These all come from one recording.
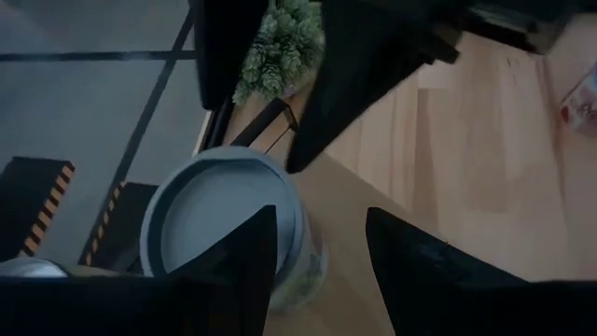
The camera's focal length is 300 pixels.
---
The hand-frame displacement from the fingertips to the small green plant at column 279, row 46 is 34 millimeters left, 70 millimeters up and 247 millimeters forward.
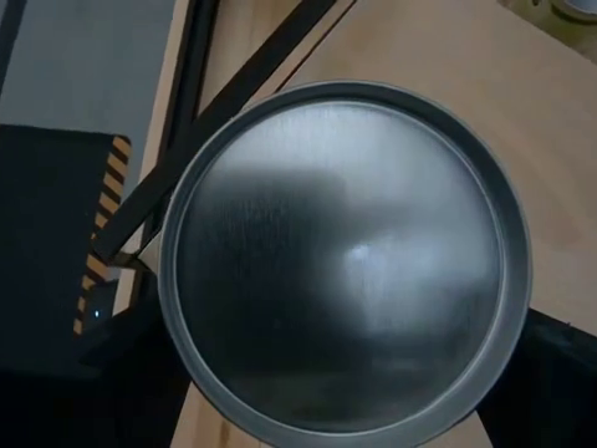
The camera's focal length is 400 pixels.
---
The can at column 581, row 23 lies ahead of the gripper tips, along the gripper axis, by 173 millimeters.
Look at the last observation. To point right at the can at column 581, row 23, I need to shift 162 millimeters right and 90 millimeters up.
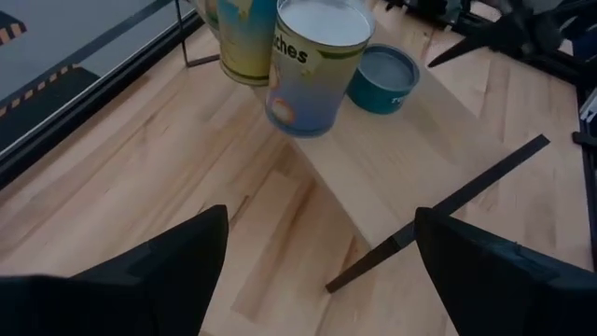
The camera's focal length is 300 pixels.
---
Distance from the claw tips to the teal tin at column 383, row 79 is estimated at 224 millimeters.
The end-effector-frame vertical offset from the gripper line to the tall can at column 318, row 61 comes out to 55 millimeters up.
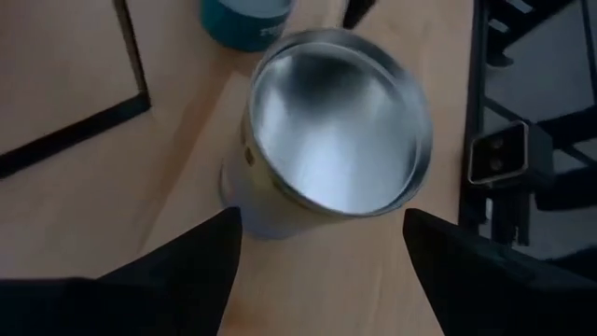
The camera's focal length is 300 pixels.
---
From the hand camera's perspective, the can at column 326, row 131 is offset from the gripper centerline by 32 millimeters up.
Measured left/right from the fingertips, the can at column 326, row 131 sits 1 millimeter left.
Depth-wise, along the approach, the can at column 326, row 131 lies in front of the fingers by 10 millimeters.
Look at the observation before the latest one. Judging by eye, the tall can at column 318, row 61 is 196 millimeters from the camera.
